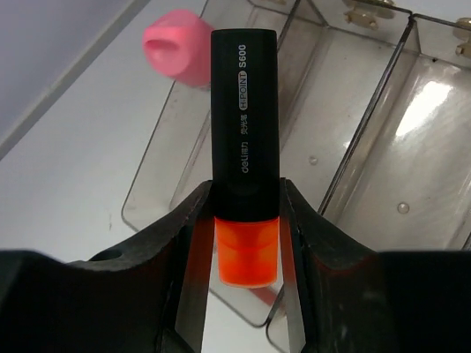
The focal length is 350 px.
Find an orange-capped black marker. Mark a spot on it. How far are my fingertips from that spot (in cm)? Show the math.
Where the fingertips would meet: pixel (247, 189), depth ≈ 14.9 cm
Orange-capped black marker: pixel (245, 150), depth ≈ 13.0 cm
Forward = object depth - fingertip depth = 13.0 - 14.9 = -1.9 cm
Right of the fingertips ≈ 0.0 cm
Down from the fingertips ≈ -1.7 cm
Total distance = sqrt(forward^2 + right^2 + down^2) = sqrt((-1.9)^2 + 0.0^2 + (-1.7)^2) = 2.5 cm
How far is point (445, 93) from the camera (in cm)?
24.9
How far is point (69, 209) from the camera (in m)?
0.420
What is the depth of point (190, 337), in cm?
8.3
